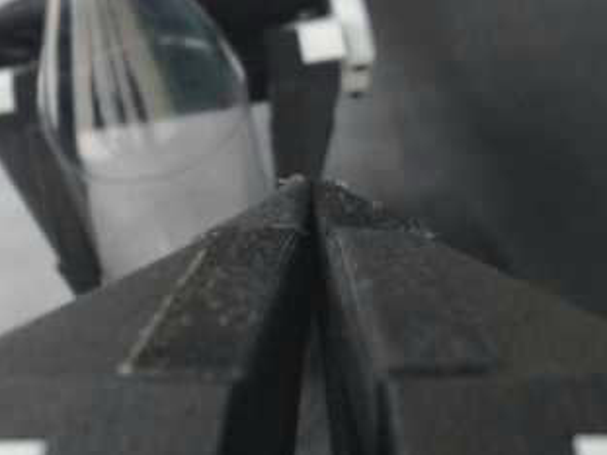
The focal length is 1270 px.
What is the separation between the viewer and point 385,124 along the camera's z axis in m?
0.527

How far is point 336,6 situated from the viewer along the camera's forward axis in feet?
1.454

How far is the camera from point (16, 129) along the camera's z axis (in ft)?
1.423

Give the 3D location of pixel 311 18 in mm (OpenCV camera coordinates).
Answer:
(3, -74, 444)

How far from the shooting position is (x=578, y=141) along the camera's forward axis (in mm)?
501

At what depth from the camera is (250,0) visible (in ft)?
1.438

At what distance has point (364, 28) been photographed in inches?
17.44

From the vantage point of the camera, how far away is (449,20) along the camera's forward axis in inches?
22.11

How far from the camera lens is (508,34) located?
54.9cm

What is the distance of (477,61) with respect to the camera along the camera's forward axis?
54.1 centimetres
